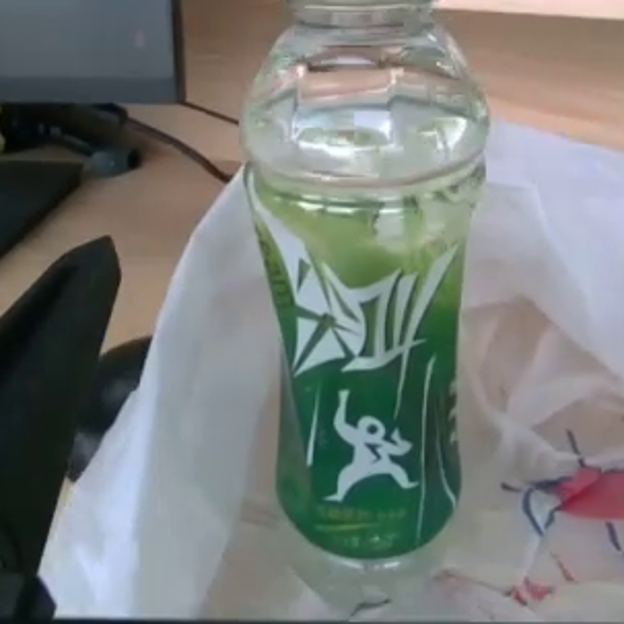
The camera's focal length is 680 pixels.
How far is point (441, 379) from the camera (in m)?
0.210
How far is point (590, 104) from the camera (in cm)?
42.0
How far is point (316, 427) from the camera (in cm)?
21.1
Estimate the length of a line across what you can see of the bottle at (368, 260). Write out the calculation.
Actual size ≈ 5.4 cm
Endpoints: (264, 260), (462, 260)
Apparent size = 462 − 264 = 198 px
